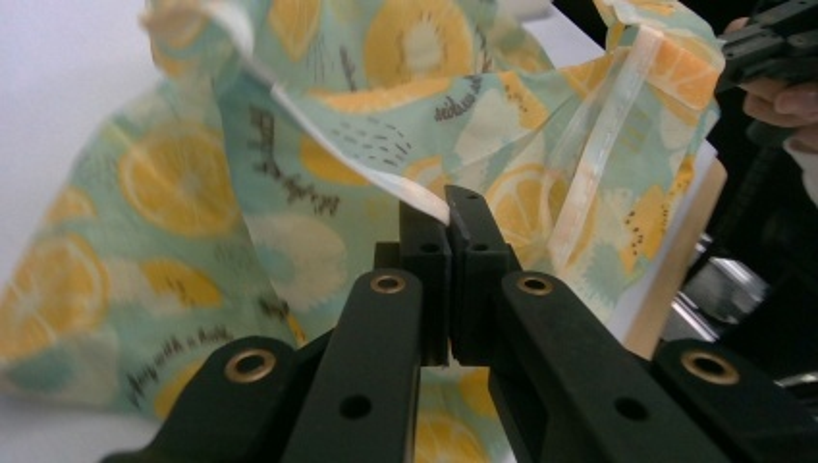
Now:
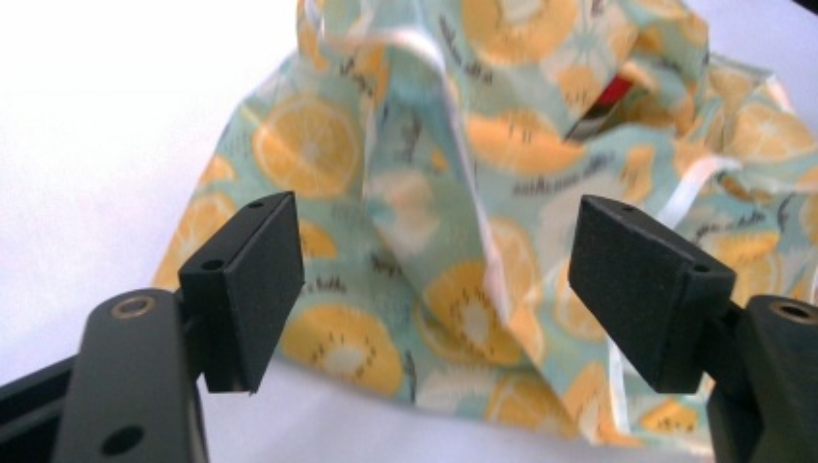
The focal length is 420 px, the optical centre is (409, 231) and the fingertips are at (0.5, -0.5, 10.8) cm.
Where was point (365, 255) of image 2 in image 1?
[253, 299]
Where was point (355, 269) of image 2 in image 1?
[243, 315]
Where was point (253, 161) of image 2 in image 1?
[119, 192]
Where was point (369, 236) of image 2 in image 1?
[257, 277]
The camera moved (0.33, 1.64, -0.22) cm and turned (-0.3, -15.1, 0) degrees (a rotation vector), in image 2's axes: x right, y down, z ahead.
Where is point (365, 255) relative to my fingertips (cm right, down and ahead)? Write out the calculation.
Same point in image 1: (253, 299)
Lens distortion: small
With the camera's turn undone = (253, 299) rotated by (0.3, 15.1, 0) degrees = (370, 293)
Shift in y = 293 - 255 = 38 px
Pixels from centre = 293 - 231 = 62 px
Depth = (focal length * move down - pixels from centre * move ahead) / shift = (420 * 1.64 - 62 * (-0.22)) / 38 = (688.8 - (-13.64)) / 38 = 702.44 / 38 = 18.5 cm
Right of the camera = (x - centre x) * depth / focal length = (365 - 409) * 18.5 / 420 = -1.9 cm
Down from the camera = (y - centre y) * depth / focal length = (255 - 231) * 18.5 / 420 = 1.1 cm
Offset = (right, down, depth) - fingertips = (-1.9, 1.1, 18.5) - (0.5, -0.5, 10.8) = (-2.4, 1.6, 7.7) cm
Between the fingers? no
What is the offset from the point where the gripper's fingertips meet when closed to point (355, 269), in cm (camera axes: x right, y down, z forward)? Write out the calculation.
Same point in image 1: (243, 315)
Lens distortion: small
With the camera's turn undone = (243, 315) rotated by (0.3, 15.1, 0) degrees = (361, 307)
Shift in y = 307 - 269 = 38 px
Pixels from centre = 307 - 231 = 76 px
Depth = (focal length * move down - pixels from centre * move ahead) / shift = (420 * 1.64 - 76 * (-0.22)) / 38 = (688.8 - (-16.72)) / 38 = 705.52 / 38 = 18.6 cm
Right of the camera = (x - centre x) * depth / focal length = (355 - 409) * 18.6 / 420 = -2.4 cm
Down from the camera = (y - centre y) * depth / focal length = (269 - 231) * 18.6 / 420 = 1.7 cm
Offset = (right, down, depth) - fingertips = (-2.4, 1.7, 18.6) - (0.5, -0.5, 10.8) = (-2.9, 2.2, 7.8) cm
Between the fingers? no
